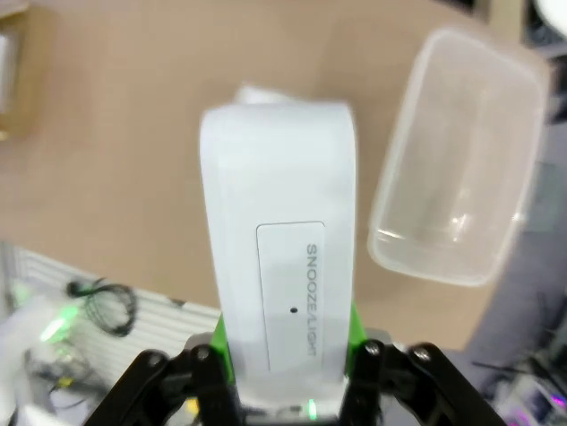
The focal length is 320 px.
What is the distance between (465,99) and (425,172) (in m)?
0.139

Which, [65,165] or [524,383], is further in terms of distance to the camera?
[524,383]

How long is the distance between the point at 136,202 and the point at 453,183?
51.7 cm

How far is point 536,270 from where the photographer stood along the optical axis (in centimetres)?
144.5

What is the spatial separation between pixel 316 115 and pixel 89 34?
557 mm

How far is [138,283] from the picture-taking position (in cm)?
53.7

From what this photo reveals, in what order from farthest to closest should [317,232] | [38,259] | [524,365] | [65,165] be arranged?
[524,365]
[38,259]
[65,165]
[317,232]

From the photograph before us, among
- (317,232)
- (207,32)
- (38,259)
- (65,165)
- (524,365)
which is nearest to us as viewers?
(317,232)

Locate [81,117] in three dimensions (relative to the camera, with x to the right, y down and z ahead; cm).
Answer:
(-34.4, -16.3, 46.6)

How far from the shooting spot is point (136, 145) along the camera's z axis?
477 millimetres

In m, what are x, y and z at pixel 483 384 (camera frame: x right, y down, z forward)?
(1.322, 1.127, 1.661)

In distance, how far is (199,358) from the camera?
100 mm

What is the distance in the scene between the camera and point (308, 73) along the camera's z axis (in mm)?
446

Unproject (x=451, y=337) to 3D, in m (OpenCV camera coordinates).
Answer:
(0.331, 0.244, 0.551)

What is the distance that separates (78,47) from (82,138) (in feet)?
0.545

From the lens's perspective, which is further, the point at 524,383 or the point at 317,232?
the point at 524,383

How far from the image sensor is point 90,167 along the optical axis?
48.7 centimetres

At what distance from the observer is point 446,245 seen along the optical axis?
1.643 ft

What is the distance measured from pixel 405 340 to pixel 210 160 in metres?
0.582

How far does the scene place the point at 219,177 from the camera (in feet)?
0.291

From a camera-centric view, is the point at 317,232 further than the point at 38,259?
No

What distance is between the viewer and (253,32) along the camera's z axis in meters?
0.432

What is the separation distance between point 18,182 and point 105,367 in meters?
0.562
